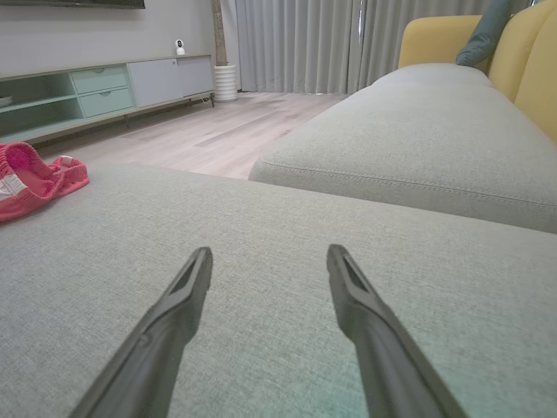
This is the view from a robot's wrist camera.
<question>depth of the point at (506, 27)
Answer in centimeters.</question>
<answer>162.6 centimeters</answer>
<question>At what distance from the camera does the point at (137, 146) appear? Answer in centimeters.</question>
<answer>192.7 centimeters</answer>
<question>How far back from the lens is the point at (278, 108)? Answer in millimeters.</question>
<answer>2845 millimeters</answer>
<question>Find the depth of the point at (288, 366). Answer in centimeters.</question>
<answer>13.0 centimeters</answer>
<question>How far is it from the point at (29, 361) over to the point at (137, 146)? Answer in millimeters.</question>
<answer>2034 millimeters</answer>
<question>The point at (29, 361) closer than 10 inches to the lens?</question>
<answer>yep</answer>
